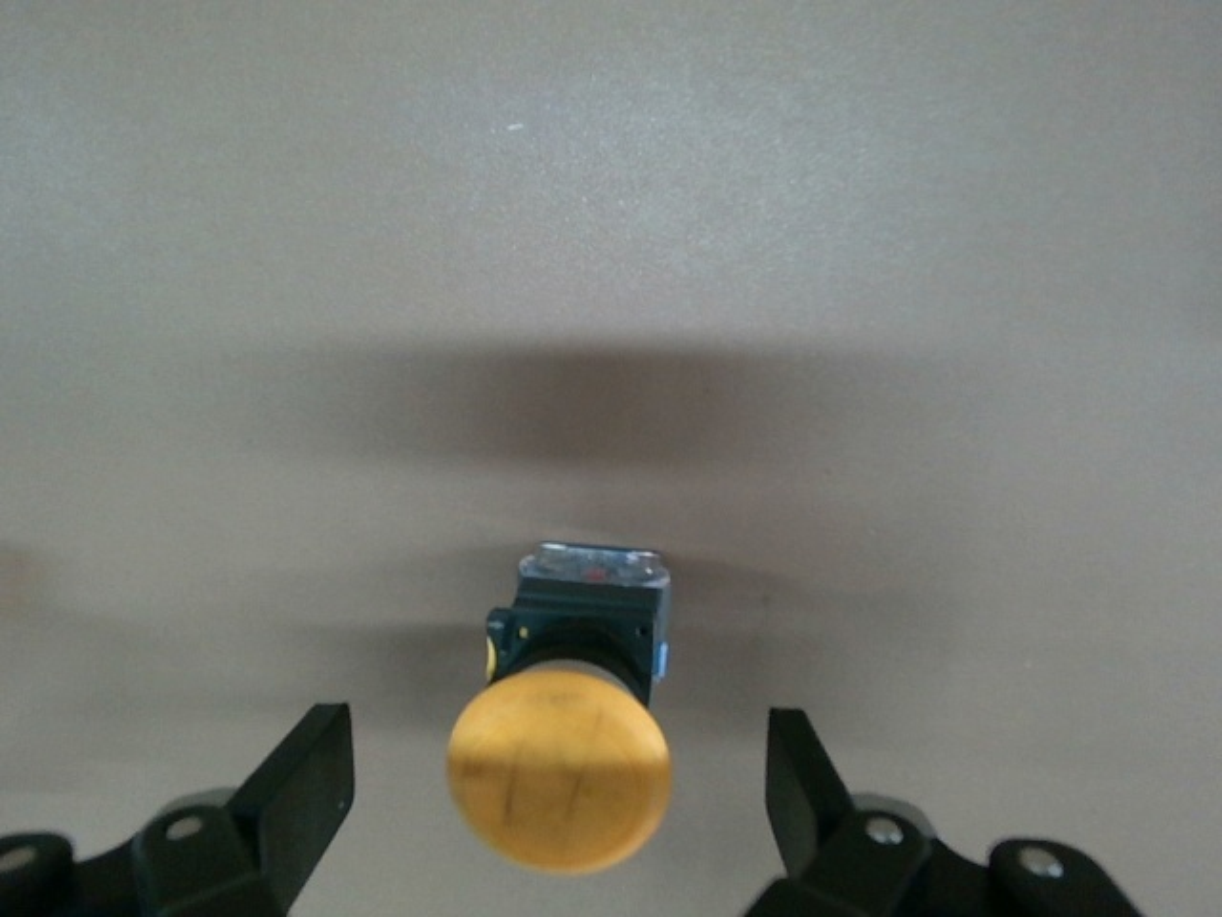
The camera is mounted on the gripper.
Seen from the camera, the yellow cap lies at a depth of 12.1 cm.
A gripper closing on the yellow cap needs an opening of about 3.7 cm.
